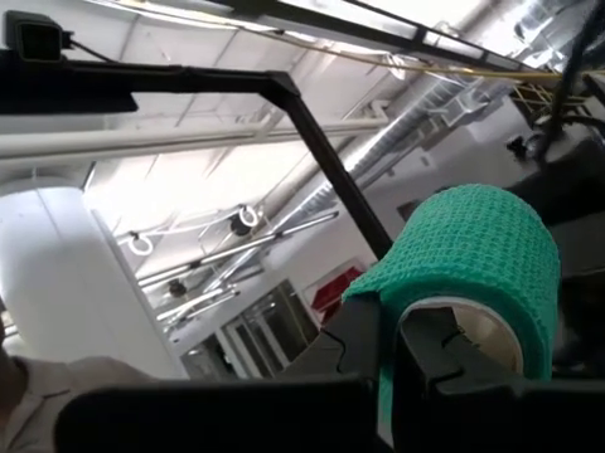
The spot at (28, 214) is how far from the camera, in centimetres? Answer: 275.0
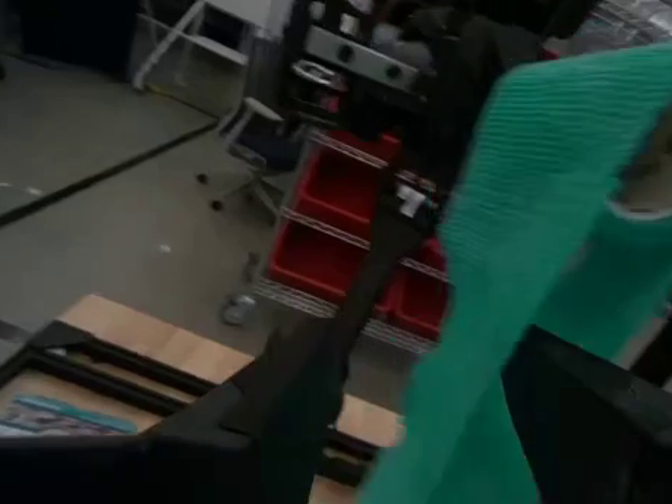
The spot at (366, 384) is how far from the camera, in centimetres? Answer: 211.0
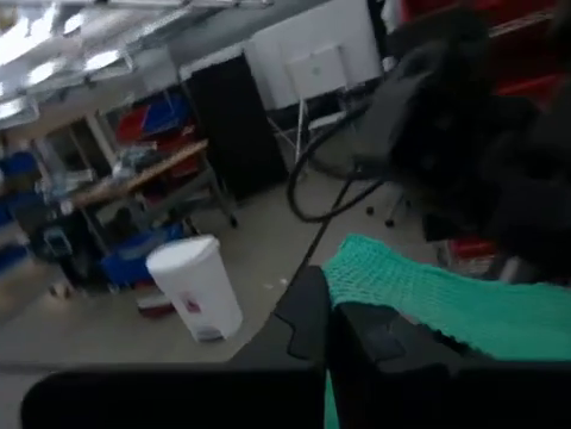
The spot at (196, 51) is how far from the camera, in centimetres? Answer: 554.7
